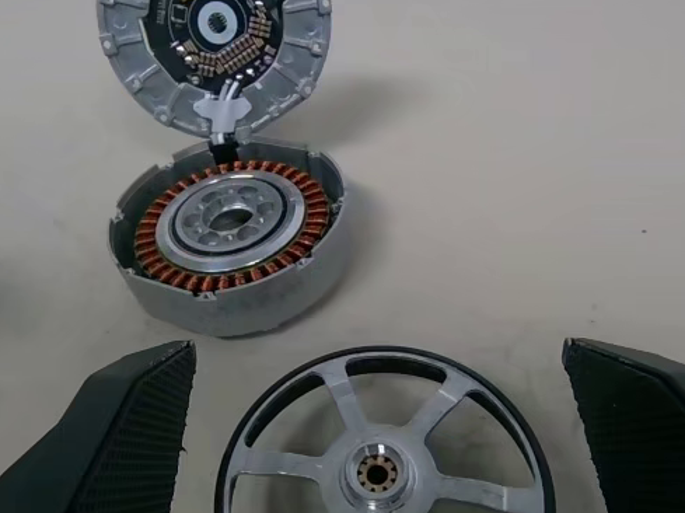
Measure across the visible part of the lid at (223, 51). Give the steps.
True size ~ 8.8 cm
Edge pixels: (104, 51), (327, 51)
Size in the image = 327 - 104 = 223 px
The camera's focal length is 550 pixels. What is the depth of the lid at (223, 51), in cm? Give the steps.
Depth = focal length * true size / size in the image = 550 * 8.8 / 223 = 21.7 cm
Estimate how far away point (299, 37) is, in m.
0.22
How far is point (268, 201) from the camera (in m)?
0.21
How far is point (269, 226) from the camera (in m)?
0.20
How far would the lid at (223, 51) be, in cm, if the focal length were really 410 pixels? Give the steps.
Depth = focal length * true size / size in the image = 410 * 8.8 / 223 = 16.2 cm
